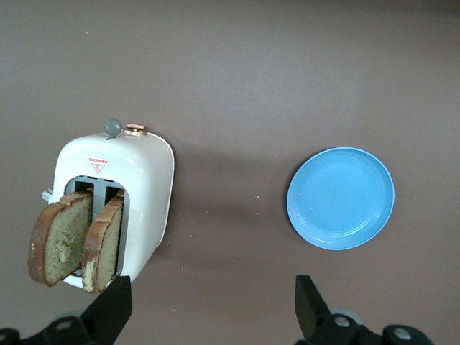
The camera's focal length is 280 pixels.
- please estimate depth for the toaster @ (130, 159)
- 361 mm.
- What does the blue plate @ (341, 194) measure across?
- 197 mm.
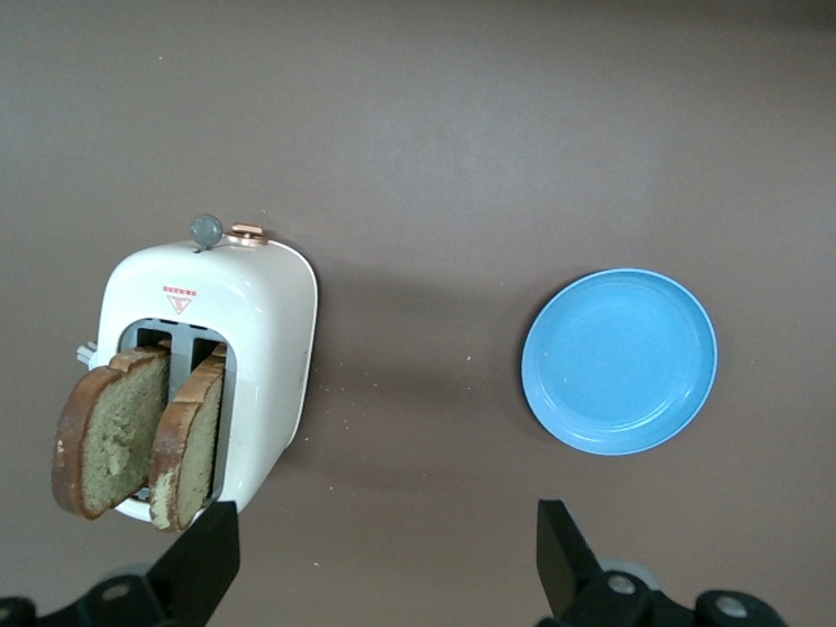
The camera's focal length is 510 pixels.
- please estimate depth for the blue plate @ (619, 353)
- 529 mm.
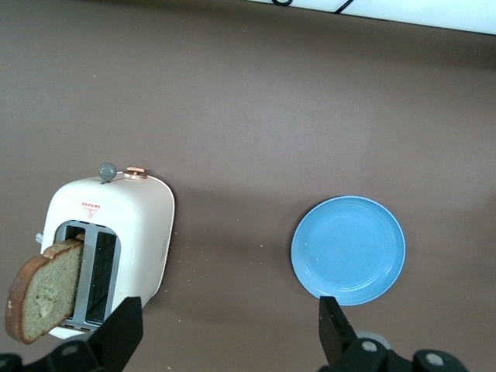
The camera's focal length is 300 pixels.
- please estimate depth for the toaster @ (121, 209)
- 378 mm.
